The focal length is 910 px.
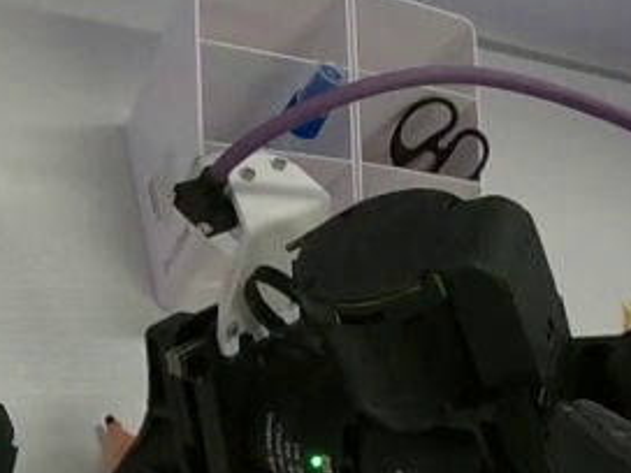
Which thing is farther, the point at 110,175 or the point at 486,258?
the point at 110,175

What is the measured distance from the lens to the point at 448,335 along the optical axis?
250 millimetres

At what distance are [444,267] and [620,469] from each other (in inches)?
5.11

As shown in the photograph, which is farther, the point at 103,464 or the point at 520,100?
the point at 520,100

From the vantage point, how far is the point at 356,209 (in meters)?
0.285

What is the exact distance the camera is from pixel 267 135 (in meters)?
0.340

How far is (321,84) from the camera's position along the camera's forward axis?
0.474 metres

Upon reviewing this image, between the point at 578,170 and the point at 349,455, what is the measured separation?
21.72 inches

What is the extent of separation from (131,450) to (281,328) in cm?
10.4

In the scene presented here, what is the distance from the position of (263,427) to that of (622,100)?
706 mm

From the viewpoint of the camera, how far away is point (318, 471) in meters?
0.317

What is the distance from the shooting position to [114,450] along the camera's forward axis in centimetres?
43.0

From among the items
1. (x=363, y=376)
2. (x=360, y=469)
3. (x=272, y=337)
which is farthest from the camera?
(x=272, y=337)

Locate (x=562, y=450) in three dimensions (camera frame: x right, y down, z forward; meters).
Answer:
(0.040, 0.035, 0.145)

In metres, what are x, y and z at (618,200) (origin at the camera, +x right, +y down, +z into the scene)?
(0.266, -0.030, 0.803)

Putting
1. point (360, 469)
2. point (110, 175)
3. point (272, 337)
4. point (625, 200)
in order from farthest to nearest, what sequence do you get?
point (625, 200) → point (110, 175) → point (272, 337) → point (360, 469)

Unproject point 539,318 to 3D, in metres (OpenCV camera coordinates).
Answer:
(0.064, 0.024, 0.258)

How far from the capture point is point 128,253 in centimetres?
50.9

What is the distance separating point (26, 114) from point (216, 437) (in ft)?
0.910

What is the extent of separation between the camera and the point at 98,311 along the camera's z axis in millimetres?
476

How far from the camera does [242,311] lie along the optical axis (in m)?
0.337

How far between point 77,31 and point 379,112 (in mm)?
202

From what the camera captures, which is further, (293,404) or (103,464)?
(103,464)
